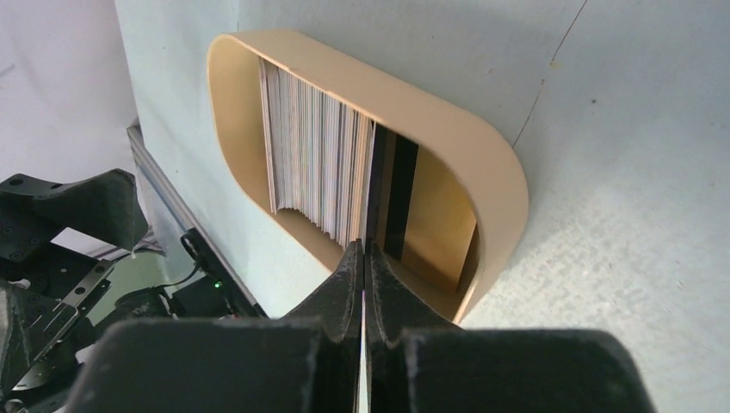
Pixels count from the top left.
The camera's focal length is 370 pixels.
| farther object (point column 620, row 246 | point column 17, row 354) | point column 17, row 354 |
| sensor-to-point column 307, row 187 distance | 209 mm |
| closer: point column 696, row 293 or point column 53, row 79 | point column 696, row 293 |
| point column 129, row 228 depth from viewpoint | 269 mm |
